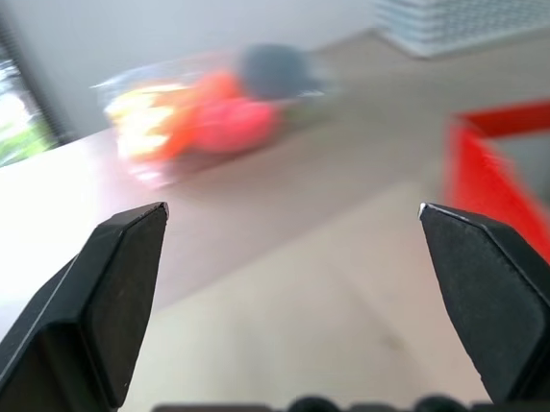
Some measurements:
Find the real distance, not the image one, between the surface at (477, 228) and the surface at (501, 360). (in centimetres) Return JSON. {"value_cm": 2.6}
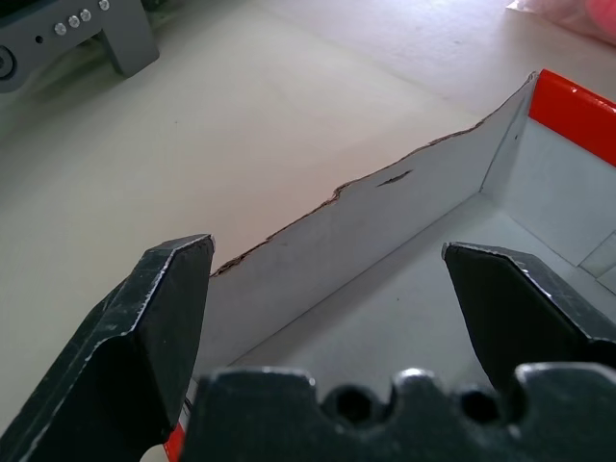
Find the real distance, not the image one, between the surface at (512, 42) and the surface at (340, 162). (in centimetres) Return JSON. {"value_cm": 18.0}
